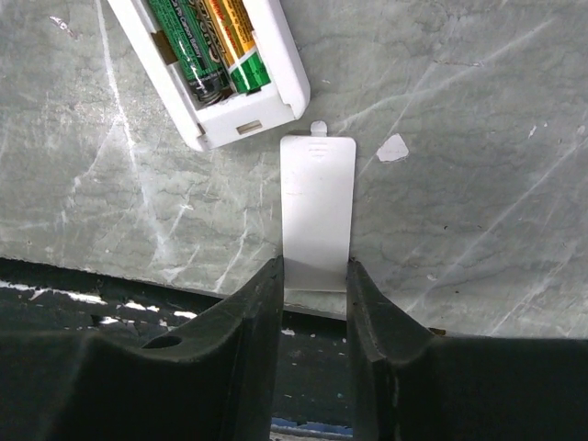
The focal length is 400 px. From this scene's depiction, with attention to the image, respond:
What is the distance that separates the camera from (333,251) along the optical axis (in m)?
0.146

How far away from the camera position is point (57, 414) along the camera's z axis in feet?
0.103

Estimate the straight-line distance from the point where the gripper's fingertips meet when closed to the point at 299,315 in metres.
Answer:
0.027

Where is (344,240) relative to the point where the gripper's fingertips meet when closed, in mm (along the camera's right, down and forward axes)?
(10, -11, -6)

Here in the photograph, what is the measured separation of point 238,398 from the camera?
0.069 m

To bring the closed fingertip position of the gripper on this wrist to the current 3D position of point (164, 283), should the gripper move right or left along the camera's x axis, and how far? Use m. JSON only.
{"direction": "left", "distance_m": 0.059}

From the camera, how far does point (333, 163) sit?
129 mm

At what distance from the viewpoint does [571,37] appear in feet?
0.342

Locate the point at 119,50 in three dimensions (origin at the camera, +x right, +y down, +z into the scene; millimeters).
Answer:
(-50, -50, 120)

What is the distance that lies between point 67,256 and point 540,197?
0.574 ft

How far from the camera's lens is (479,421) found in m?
0.028

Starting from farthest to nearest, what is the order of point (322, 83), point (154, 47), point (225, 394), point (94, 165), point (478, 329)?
1. point (478, 329)
2. point (94, 165)
3. point (322, 83)
4. point (154, 47)
5. point (225, 394)

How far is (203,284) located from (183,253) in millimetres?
16

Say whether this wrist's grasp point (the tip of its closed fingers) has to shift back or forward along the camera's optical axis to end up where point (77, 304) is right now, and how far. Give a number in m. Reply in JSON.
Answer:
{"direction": "forward", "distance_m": 0.022}

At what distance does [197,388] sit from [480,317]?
140 millimetres

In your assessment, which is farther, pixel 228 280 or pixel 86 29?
pixel 228 280

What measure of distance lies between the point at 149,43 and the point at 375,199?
8.1 cm

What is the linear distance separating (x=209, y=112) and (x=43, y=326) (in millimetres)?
135

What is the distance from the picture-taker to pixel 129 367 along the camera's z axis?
0.131 ft

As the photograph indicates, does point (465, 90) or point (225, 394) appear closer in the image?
point (225, 394)

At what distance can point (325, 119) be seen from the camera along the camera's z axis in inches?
4.87

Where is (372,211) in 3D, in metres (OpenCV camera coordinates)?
(0.028, -0.003, 0.138)

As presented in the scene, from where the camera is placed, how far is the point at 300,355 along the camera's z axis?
0.576 feet

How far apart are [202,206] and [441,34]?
0.309 ft

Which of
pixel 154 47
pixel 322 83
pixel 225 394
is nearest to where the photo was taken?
pixel 225 394

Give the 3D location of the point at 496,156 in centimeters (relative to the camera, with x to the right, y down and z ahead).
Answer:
(6.6, -2.1, 12.4)

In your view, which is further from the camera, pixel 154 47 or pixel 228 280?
pixel 228 280
